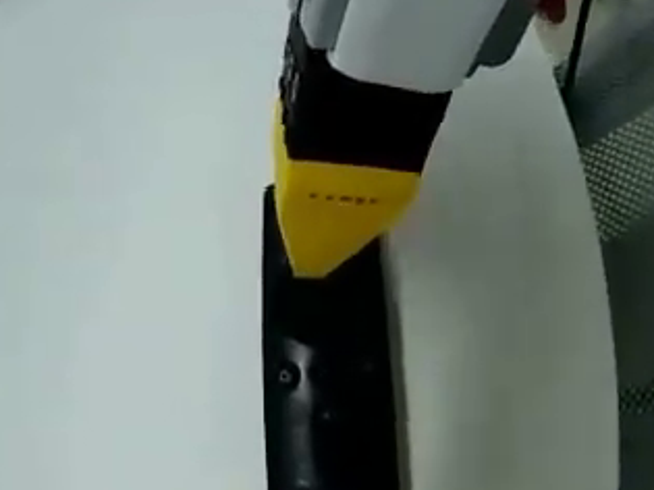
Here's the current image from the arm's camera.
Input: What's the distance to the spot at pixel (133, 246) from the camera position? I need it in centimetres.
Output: It's about 15.2 cm away.
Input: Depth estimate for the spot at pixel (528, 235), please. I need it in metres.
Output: 0.152 m.
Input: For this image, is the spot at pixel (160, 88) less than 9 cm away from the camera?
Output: No
